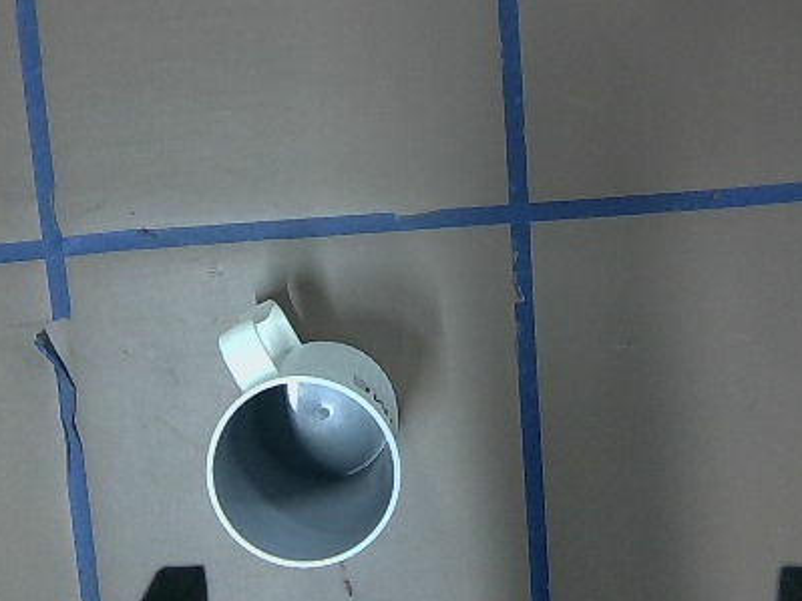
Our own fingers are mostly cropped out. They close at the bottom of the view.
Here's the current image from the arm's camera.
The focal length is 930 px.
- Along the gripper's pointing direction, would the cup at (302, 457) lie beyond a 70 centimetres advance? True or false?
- false
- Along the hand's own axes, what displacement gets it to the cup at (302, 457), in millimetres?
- left by 71 millimetres, down by 82 millimetres and forward by 317 millimetres
